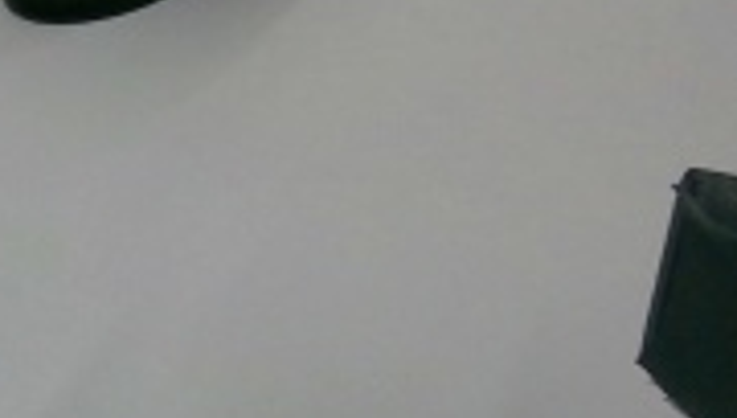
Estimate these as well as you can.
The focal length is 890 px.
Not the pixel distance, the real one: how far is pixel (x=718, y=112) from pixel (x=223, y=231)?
12.0 cm.
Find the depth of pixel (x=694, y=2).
26.8 cm.
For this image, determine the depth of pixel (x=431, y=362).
17.9 cm.
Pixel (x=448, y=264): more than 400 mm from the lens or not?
No.
